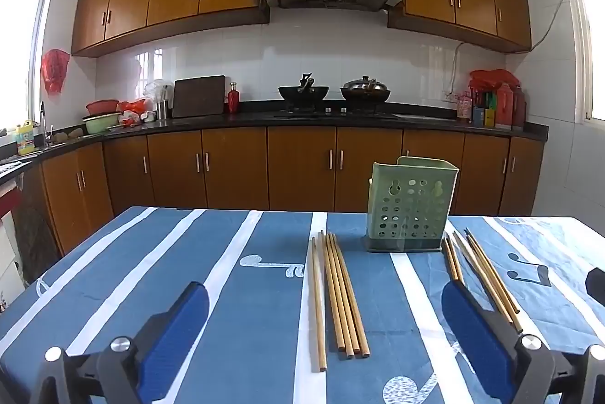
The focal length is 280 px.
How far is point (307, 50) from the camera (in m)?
1.824
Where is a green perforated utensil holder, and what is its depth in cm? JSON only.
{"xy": [410, 193], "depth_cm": 40.8}
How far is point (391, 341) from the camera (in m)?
0.265
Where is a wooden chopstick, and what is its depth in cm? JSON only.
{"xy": [313, 254], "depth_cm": 42.8}
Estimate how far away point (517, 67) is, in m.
1.746
